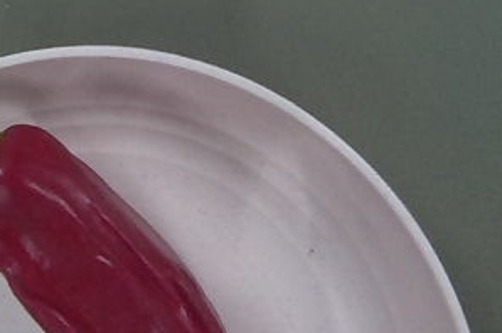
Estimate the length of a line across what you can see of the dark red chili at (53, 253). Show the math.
Actual size: about 3.6 cm
Edge pixels: (12, 292), (117, 195)
Size in pixels = sqrt((117 - 12)^2 + (292 - 195)^2) = 143 px
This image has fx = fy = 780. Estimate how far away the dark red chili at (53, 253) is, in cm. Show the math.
Distance = focal length * actual size / size in pixels = 780 * 3.6 / 143 = 19.6 cm
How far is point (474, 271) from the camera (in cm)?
22.4
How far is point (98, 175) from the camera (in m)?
0.216
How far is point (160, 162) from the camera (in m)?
0.228
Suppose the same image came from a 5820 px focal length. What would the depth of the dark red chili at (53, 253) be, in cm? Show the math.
Distance = focal length * actual size / size in pixels = 5820 * 3.6 / 143 = 146.5 cm
